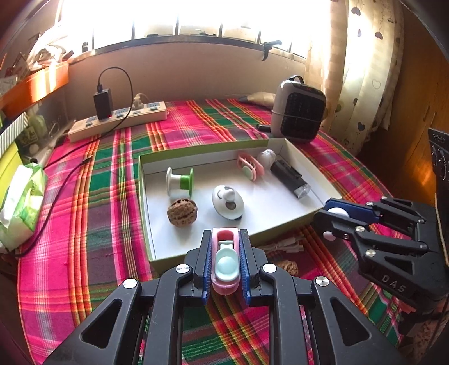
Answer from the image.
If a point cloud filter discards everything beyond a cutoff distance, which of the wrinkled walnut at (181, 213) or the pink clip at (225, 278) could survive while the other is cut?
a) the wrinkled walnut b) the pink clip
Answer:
b
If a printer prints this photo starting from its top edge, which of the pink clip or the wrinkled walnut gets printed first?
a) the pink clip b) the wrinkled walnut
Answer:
b
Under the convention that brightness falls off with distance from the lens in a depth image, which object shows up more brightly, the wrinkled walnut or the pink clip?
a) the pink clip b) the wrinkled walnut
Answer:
a
